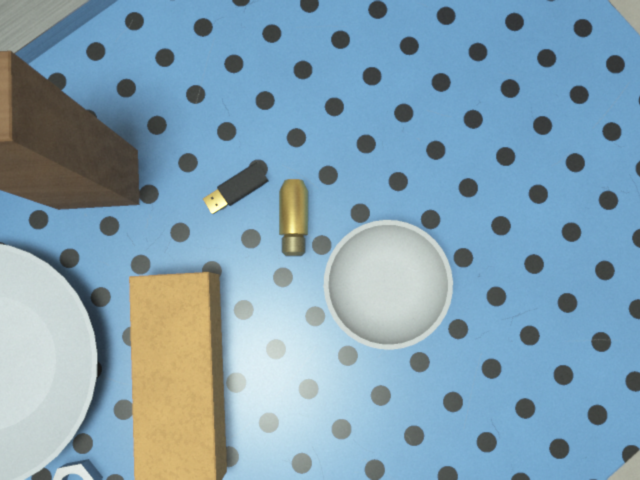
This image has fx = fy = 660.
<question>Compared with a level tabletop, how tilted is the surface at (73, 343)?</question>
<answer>Around 37°</answer>
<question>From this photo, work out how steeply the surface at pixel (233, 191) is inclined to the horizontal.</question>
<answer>Around 1°</answer>
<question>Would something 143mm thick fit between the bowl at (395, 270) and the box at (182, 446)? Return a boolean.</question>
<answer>False</answer>
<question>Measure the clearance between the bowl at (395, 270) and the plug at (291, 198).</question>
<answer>Around 20mm</answer>
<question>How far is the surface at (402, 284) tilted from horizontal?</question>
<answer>Around 0°</answer>
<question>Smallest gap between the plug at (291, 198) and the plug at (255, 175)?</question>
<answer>Around 10mm</answer>
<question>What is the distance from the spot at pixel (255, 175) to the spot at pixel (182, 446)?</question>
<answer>Around 174mm</answer>
